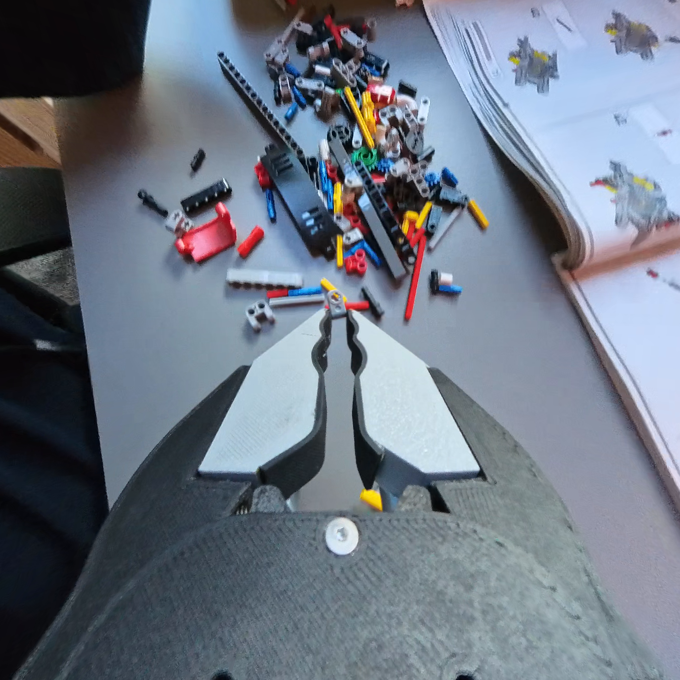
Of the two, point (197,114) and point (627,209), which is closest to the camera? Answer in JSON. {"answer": "point (627,209)"}
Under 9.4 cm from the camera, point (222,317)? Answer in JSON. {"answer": false}
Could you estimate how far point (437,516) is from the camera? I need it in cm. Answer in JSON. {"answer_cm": 5.3}
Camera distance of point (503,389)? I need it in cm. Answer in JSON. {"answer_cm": 19.4}
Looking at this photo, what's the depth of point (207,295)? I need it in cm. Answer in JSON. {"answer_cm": 20.8}
